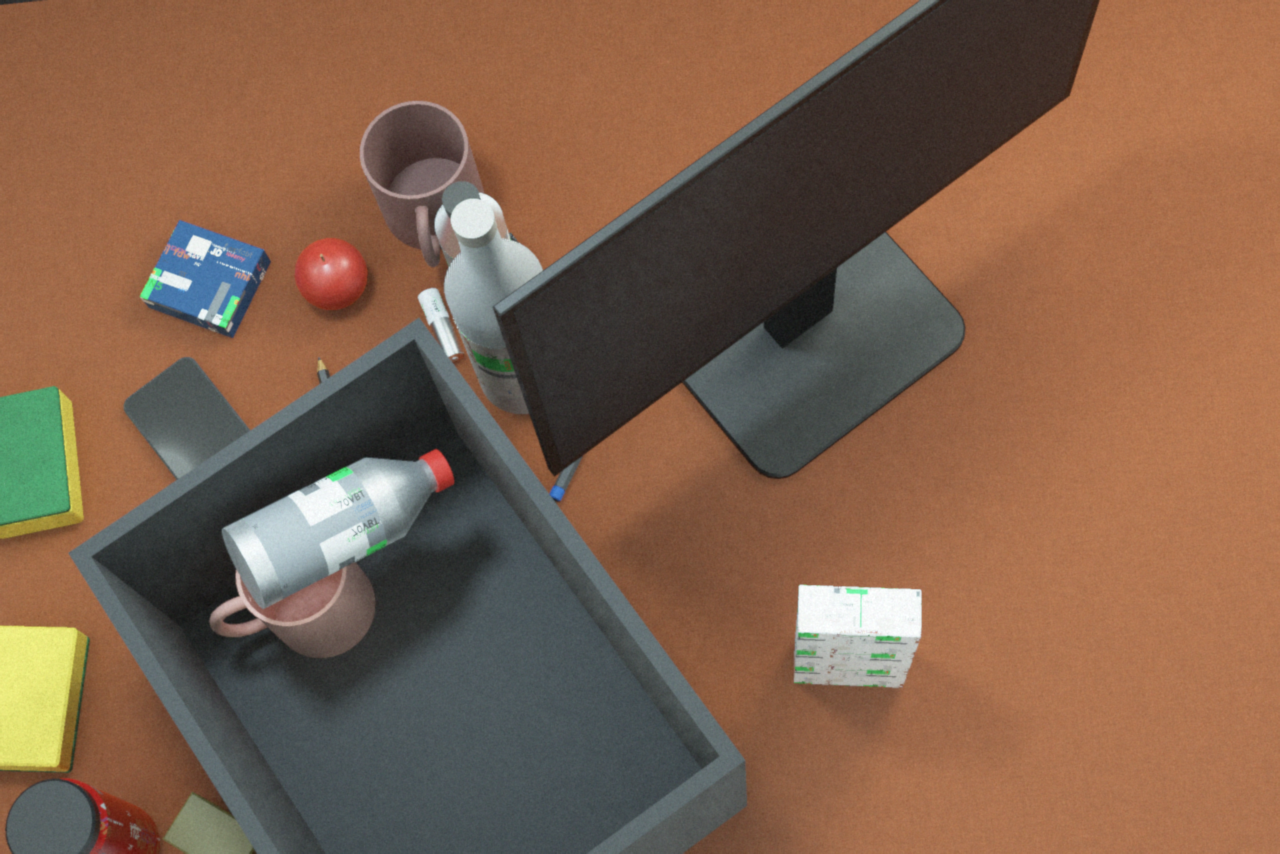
- What's the distance from my viewpoint to the point at [750, 428]? Reply in plain English.
- The depth is 5.1 ft.
- If I'm looking through this camera, how far away is the battery located at [441, 324]? Reply in plain English.
- Depth: 5.2 ft.
- What's the depth to the point at [750, 109]? Reply in plain English.
- The depth is 5.5 ft.
- Nearer to camera: the box located at [205, 278], or the monitor located at [790, 244]? Reply in plain English.
- Should be the monitor.
